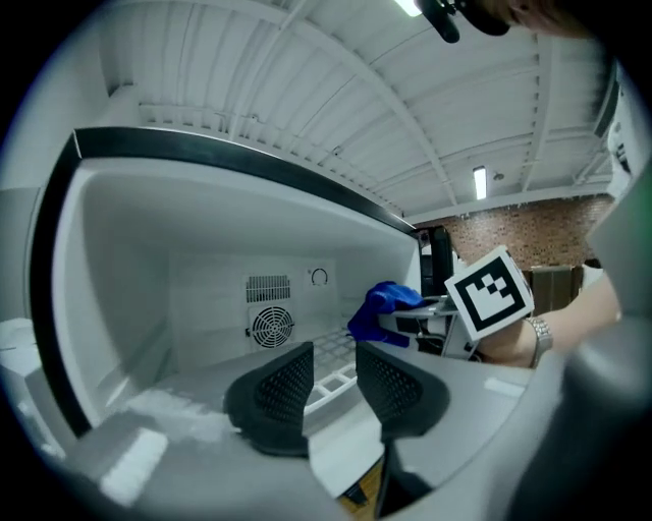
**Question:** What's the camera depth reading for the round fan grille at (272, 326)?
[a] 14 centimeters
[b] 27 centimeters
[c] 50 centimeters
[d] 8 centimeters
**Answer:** [b]

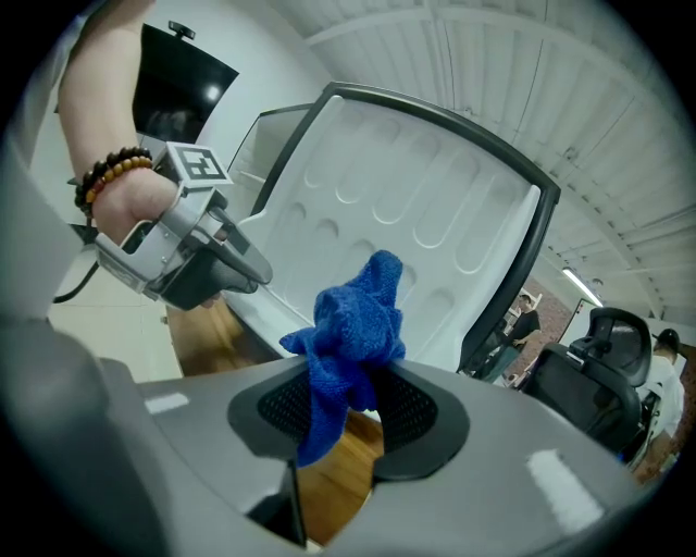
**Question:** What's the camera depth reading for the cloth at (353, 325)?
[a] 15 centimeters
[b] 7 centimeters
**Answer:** [b]

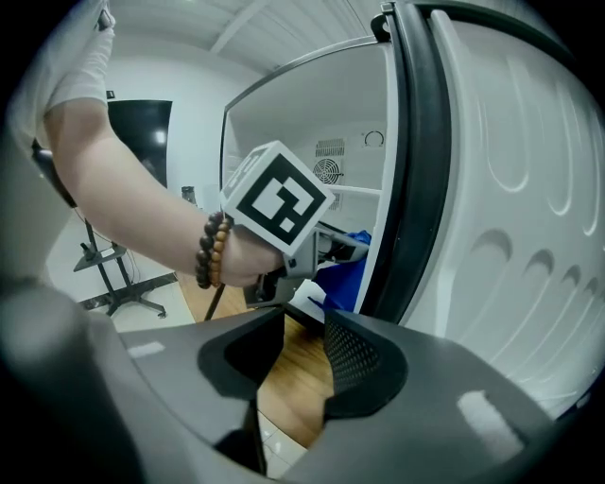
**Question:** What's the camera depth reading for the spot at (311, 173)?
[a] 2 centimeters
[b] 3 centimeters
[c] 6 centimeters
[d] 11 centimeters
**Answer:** [d]

